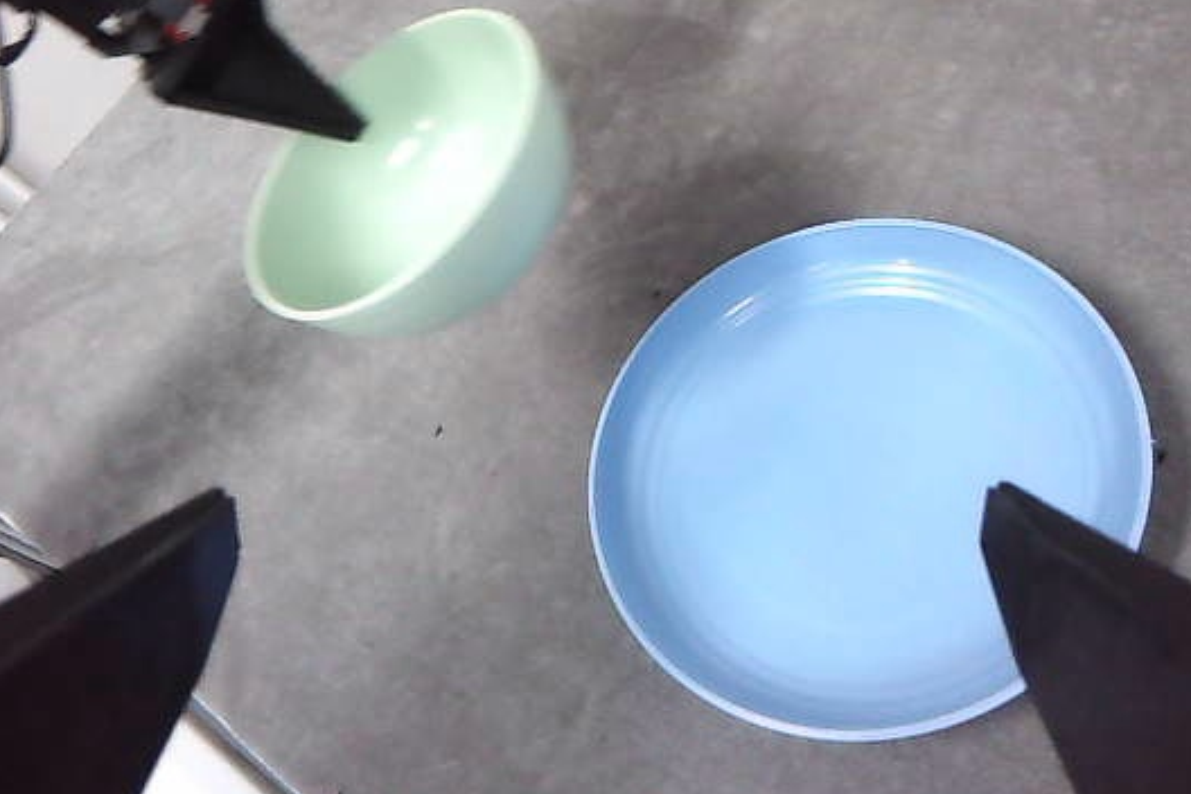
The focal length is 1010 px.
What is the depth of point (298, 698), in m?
0.427
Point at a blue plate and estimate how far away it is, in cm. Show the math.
Location: (808, 429)
Edges: (691, 690), (1034, 259)
Size in pixels = sqrt((1034 - 691)^2 + (690 - 259)^2) = 551 px
Real size: about 19.5 cm
Depth = focal length * real size / size in pixels = 1010 * 19.5 / 551 = 35.7 cm
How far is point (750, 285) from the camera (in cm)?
42.9
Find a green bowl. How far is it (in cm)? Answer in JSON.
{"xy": [402, 226], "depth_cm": 42.6}
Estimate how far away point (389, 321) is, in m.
0.345
